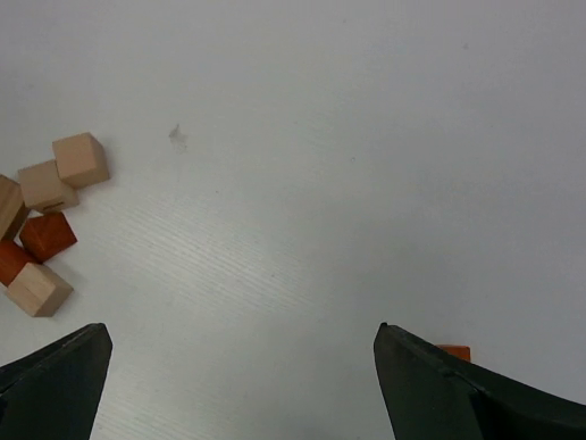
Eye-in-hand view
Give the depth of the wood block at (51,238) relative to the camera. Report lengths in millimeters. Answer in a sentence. Looking through the camera, the wood block at (51,238) is about 344 mm away.
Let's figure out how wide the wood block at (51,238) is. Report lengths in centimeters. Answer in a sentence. The wood block at (51,238) is approximately 3.7 cm in width.
